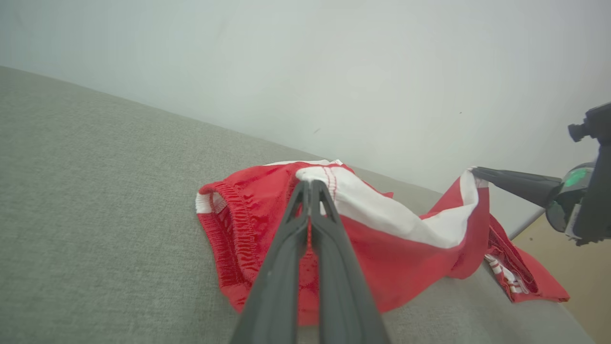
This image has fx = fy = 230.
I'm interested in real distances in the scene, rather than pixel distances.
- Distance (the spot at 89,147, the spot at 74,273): 14.0cm
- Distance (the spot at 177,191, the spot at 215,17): 37.6cm
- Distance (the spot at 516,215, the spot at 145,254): 137.0cm
